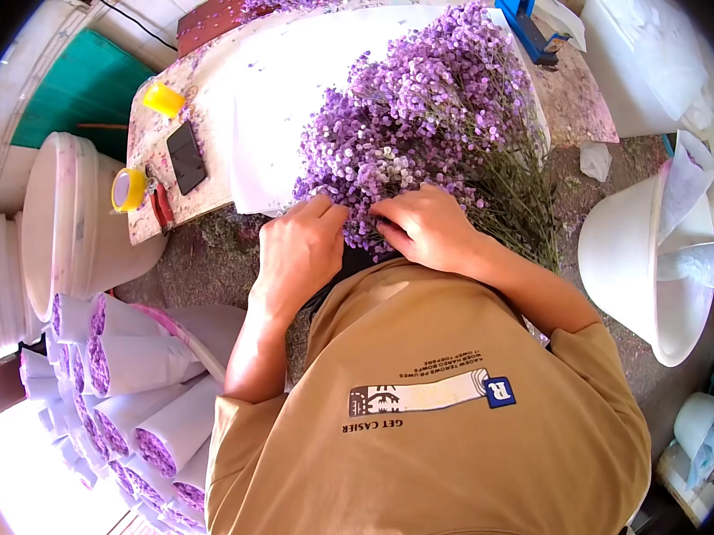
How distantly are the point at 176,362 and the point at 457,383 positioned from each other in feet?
1.83

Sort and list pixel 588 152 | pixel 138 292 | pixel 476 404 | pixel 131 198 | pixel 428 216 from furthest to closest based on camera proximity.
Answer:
pixel 138 292 > pixel 588 152 > pixel 131 198 > pixel 428 216 > pixel 476 404

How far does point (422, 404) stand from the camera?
197 millimetres

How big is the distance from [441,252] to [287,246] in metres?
0.16

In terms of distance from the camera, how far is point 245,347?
0.30 m

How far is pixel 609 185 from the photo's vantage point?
3.207 feet

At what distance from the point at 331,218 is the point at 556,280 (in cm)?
28.5

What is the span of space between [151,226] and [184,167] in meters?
1.07

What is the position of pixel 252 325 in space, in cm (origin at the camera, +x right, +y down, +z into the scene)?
(-12.1, 6.7, 29.7)

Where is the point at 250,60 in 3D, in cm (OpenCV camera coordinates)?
(-23.0, -45.0, 43.5)

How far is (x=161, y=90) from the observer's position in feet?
1.26

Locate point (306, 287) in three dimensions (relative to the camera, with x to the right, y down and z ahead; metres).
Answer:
(-0.052, 0.020, 0.279)

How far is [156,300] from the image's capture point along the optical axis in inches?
49.18

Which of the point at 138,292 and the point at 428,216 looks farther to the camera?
the point at 138,292

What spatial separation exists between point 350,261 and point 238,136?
329 mm

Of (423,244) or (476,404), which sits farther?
(423,244)

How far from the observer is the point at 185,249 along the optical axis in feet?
3.97

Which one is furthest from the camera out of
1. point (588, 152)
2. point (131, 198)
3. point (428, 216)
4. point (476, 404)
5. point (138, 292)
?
point (138, 292)

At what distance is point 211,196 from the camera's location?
474 millimetres

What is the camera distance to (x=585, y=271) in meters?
0.83

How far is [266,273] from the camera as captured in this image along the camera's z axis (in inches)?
11.02

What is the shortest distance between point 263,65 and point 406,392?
0.61 m
